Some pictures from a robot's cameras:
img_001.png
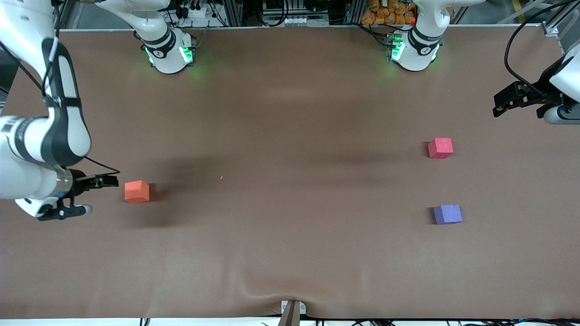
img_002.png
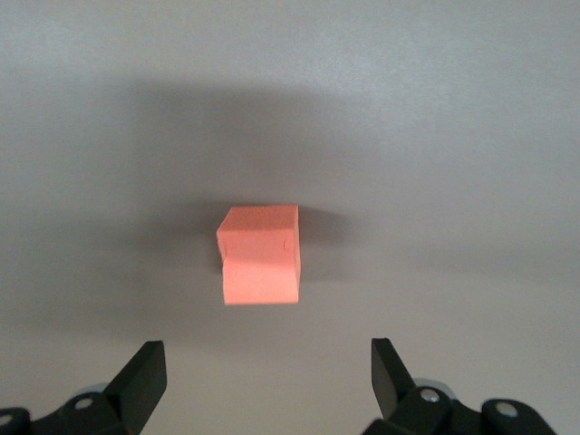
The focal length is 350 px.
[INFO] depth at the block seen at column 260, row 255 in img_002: 26.9 centimeters
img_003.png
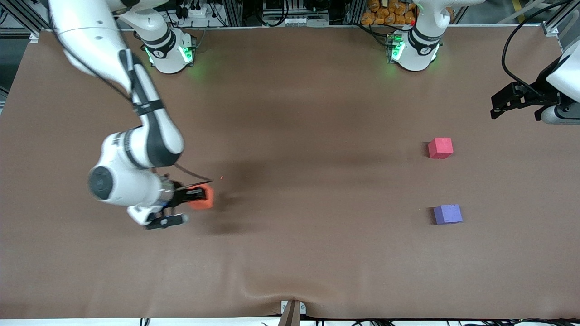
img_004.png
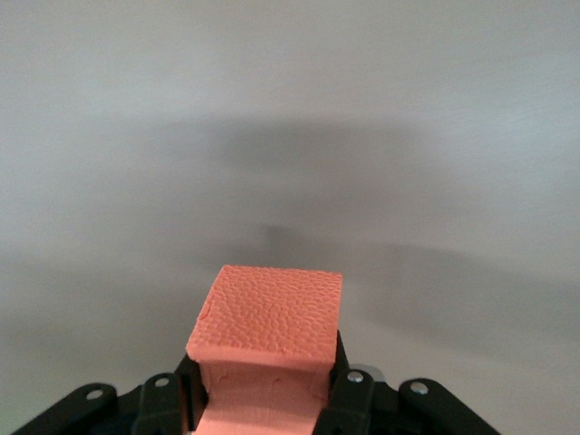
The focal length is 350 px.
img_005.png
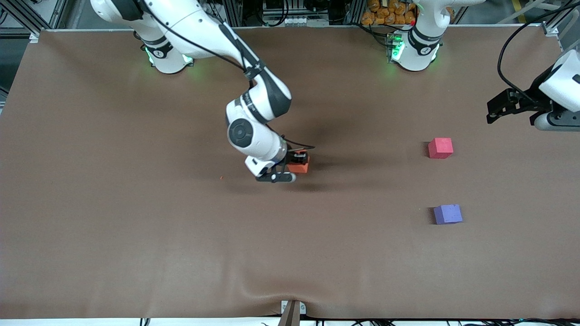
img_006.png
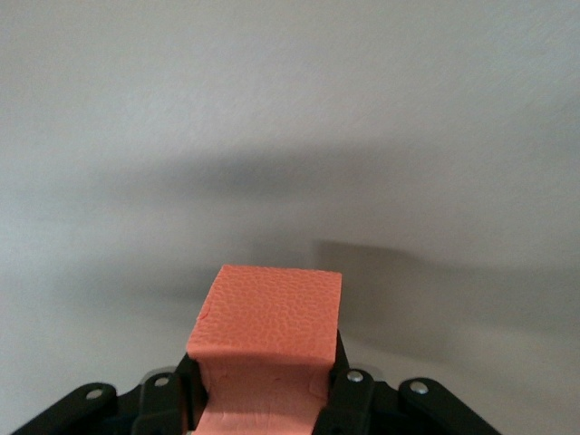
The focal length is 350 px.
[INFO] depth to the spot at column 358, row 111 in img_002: 28.8 centimeters
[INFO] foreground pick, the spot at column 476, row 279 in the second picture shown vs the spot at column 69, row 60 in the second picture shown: the spot at column 69, row 60 in the second picture shown
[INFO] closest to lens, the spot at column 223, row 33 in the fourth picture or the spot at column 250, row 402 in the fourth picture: the spot at column 250, row 402 in the fourth picture
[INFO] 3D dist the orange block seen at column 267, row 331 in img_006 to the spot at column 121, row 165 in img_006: 20.1 centimeters
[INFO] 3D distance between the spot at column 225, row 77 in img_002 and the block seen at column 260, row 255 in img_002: 14.7 centimeters
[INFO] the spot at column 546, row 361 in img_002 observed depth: 36.0 centimeters
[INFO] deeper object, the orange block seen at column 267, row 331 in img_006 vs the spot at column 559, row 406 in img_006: the spot at column 559, row 406 in img_006
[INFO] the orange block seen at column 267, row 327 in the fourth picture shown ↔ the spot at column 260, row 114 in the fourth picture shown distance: 18.7 centimeters
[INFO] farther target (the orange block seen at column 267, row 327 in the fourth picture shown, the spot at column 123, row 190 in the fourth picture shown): the spot at column 123, row 190 in the fourth picture shown
